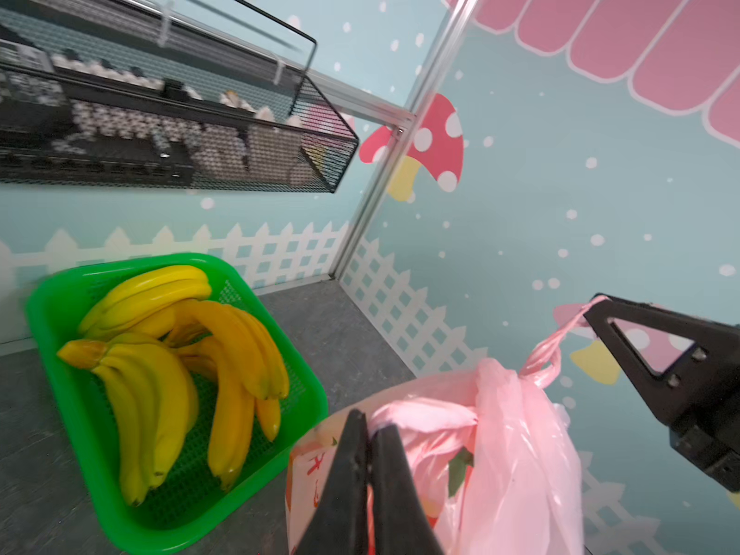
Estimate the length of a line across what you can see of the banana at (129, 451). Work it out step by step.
Physical size ≈ 15.4 cm
Edges: (109, 367), (142, 501)
Apparent size = √((142 − 109)² + (501 − 367)²) = 138 px
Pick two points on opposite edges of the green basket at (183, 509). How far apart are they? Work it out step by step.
Physical size ≈ 37.2 cm
Edges: (140, 258), (232, 512)
Apparent size = √((232 − 140)² + (512 − 258)²) = 270 px
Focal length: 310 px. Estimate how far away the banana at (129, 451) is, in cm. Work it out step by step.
Distance from the camera = focal length × physical size / apparent size = 310 × 15.4 / 138 = 34.6 cm
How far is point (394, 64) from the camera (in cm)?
60.5
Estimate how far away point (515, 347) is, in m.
0.631
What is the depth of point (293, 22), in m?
0.438
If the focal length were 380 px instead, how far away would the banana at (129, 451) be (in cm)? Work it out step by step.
Distance from the camera = focal length × physical size / apparent size = 380 × 15.4 / 138 = 42.4 cm
